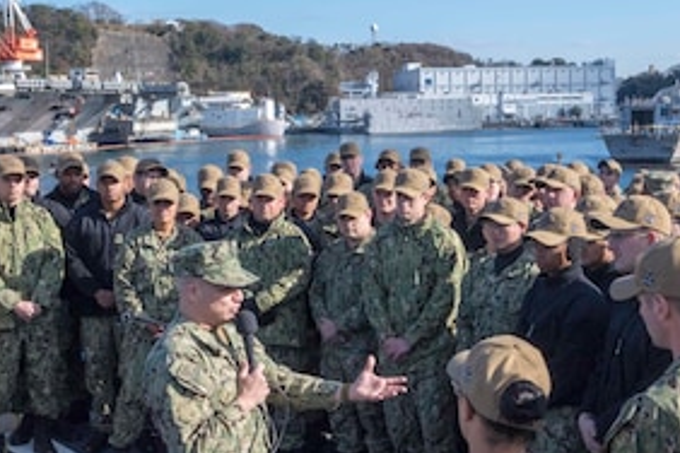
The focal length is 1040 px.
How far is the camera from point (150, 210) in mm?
7098

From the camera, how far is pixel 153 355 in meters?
3.92

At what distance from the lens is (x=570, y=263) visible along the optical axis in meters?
5.36

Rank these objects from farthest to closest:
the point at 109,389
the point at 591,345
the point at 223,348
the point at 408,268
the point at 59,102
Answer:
the point at 59,102 > the point at 109,389 > the point at 408,268 > the point at 591,345 > the point at 223,348

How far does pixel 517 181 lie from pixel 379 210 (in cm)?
125

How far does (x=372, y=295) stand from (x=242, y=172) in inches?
98.2

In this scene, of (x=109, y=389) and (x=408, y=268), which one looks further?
(x=109, y=389)

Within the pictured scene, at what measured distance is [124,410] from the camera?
22.9ft

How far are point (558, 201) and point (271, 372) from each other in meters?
3.17

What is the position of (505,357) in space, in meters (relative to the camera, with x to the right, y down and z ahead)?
(0.42, 0.33, 2.59)

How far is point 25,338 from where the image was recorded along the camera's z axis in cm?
742

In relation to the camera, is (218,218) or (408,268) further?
(218,218)

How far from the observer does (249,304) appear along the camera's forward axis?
6.83m

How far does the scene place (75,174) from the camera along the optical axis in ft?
27.4

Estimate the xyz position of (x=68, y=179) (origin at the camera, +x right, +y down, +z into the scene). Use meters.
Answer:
(-2.11, -0.35, 8.36)

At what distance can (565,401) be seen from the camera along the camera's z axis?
5.08m

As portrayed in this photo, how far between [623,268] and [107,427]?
3.97 m

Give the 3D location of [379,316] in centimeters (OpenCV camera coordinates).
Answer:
(25, 57, 646)

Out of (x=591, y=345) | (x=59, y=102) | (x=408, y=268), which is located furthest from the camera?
(x=59, y=102)

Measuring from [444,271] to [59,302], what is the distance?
2.87 metres

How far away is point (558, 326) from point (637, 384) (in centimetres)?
67

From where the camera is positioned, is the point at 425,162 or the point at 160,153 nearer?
the point at 425,162

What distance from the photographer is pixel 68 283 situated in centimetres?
759
